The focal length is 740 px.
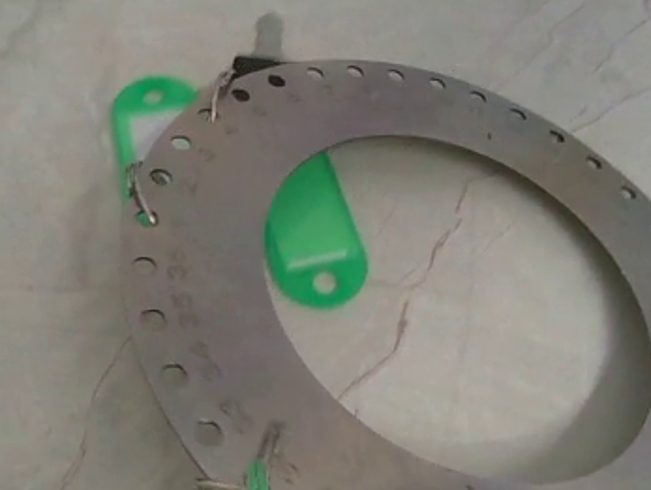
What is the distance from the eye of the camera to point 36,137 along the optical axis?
6.97 inches

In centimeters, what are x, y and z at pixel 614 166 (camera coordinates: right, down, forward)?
(7.4, -2.0, 20.1)

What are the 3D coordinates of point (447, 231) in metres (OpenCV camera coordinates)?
(0.029, -0.003, 0.181)

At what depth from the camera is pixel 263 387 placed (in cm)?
13.4

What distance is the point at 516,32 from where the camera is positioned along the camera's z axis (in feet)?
0.73

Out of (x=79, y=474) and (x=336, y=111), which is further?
(x=336, y=111)

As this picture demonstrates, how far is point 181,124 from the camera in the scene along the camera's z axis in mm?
164

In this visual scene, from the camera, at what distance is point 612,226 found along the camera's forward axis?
0.18 metres

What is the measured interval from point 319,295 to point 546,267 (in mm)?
56

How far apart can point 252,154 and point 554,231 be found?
0.08 m

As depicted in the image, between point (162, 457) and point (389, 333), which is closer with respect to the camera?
point (162, 457)

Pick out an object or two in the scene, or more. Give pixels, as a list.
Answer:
- keyring (207, 346)

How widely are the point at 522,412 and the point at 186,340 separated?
75 millimetres

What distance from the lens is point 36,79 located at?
186 mm

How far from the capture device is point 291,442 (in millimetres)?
129

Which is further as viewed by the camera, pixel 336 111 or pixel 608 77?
pixel 608 77

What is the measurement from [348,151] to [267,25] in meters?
0.05

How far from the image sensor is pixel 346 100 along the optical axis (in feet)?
0.60
